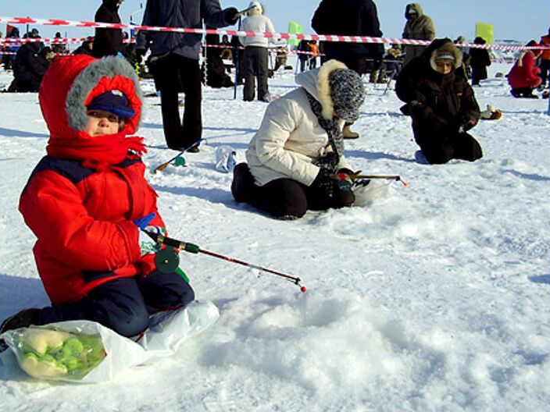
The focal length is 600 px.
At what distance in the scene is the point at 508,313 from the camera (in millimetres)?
2263

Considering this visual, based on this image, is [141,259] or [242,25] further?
[242,25]

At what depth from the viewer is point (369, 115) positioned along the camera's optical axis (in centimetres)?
872

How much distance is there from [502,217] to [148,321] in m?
2.55

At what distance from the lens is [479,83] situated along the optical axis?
17.0m

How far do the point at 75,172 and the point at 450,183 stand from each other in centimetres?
335

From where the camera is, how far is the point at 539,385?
5.69 ft

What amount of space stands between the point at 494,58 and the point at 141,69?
48.7 ft

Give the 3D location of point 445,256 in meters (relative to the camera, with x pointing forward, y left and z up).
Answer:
(3.04, -0.86, -0.25)

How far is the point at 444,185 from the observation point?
15.0ft

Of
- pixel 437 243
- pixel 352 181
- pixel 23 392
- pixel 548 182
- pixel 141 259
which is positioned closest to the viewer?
pixel 23 392

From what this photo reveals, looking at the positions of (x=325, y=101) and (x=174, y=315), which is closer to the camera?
(x=174, y=315)

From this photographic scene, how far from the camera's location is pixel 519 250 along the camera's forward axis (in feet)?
10.4

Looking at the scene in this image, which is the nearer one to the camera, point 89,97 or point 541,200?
point 89,97

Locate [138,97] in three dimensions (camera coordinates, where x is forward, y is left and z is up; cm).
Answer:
(211, 48, 38)

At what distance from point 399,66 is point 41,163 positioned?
629 inches

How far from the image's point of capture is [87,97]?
1910 millimetres

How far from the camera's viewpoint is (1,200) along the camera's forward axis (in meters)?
3.60

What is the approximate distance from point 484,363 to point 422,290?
0.66m

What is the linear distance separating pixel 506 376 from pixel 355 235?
1.67 m

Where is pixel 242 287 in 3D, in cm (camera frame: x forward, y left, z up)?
(244, 13, -33)

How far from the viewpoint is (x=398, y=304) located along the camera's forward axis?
2.33 m

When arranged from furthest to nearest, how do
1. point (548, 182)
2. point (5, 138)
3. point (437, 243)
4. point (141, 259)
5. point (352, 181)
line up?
point (5, 138), point (548, 182), point (352, 181), point (437, 243), point (141, 259)
